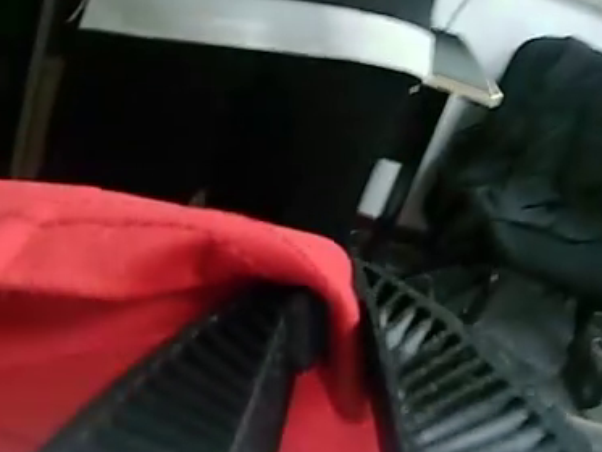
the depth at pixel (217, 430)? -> That's 9.5 centimetres.
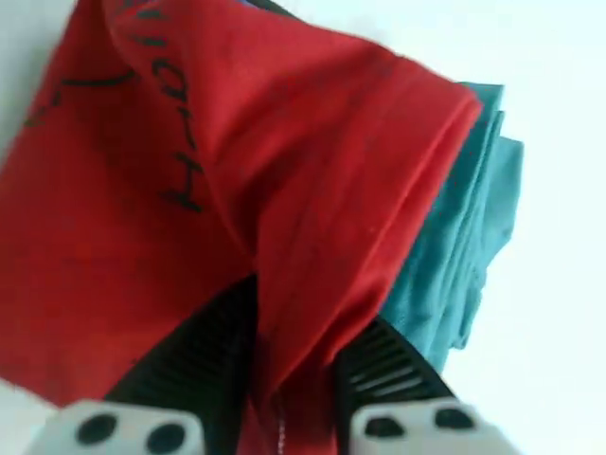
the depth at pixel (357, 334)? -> That's 10.5 centimetres.
